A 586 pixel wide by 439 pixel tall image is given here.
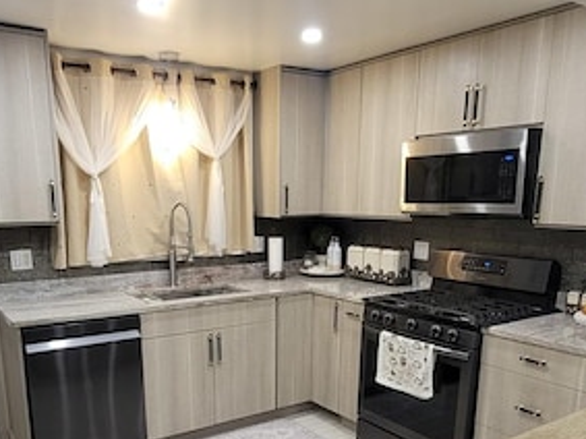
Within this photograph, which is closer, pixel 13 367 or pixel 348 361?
pixel 13 367

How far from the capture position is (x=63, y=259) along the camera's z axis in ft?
10.7

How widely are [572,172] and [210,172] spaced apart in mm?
2223

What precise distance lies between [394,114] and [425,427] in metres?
1.89

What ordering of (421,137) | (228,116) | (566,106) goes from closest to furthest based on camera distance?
(566,106) → (421,137) → (228,116)

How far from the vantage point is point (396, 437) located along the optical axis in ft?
9.90

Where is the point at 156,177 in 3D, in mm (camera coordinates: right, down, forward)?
(-927, -251, 3681)

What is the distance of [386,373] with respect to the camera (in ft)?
9.94

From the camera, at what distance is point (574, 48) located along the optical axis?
9.00ft

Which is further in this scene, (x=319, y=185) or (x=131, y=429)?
(x=319, y=185)

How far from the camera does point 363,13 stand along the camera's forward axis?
9.44 ft

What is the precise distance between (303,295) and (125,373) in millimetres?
1321

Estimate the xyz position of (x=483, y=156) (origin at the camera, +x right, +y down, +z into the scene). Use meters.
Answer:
(0.97, -0.29, 3.03)

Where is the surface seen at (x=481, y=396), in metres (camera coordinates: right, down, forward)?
(0.93, 0.89, 2.64)

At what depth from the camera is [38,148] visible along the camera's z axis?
303 centimetres

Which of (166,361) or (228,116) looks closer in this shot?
(166,361)

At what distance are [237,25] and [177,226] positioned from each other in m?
1.38

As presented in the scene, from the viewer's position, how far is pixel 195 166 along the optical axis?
3.84 m

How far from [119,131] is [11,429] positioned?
1991 mm

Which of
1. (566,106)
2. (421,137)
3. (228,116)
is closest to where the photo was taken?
(566,106)

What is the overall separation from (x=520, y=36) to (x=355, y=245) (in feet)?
5.97

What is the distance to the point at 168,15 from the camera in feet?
9.23

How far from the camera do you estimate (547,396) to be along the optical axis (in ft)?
7.88
